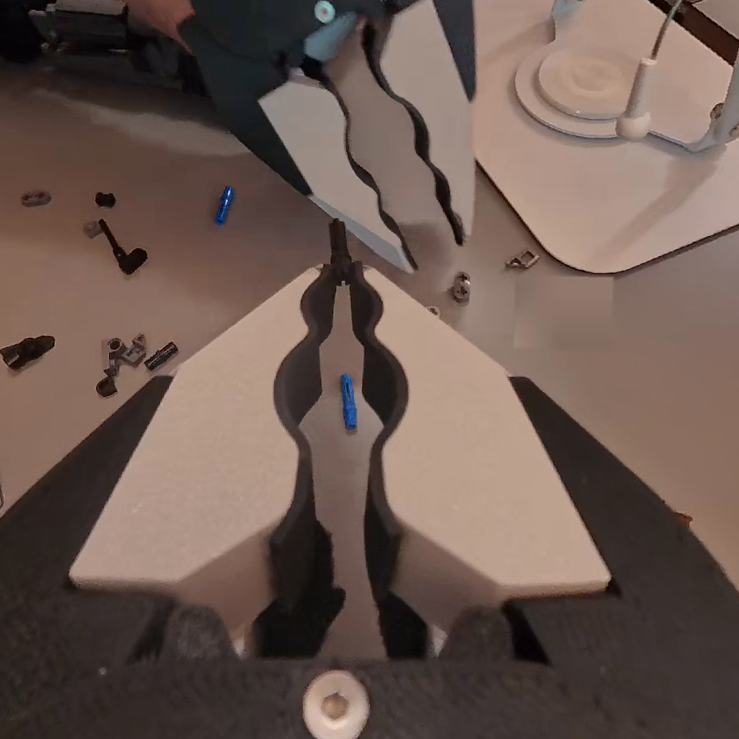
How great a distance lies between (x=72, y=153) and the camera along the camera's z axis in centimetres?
31.3

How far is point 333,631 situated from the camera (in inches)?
8.19

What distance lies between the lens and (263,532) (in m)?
0.07

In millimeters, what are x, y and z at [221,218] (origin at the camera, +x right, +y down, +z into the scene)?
(-80, -81, 285)

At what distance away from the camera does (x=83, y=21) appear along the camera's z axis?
11.97 inches

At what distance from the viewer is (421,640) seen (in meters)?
0.20

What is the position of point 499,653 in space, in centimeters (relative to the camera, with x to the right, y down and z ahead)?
(1.3, 2.8, 6.0)

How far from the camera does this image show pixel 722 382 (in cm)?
24.6

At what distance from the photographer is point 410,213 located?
289 millimetres

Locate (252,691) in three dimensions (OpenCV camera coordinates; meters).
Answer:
(-0.011, 0.029, 0.053)

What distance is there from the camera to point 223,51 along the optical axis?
0.17 metres

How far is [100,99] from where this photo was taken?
1.095 ft
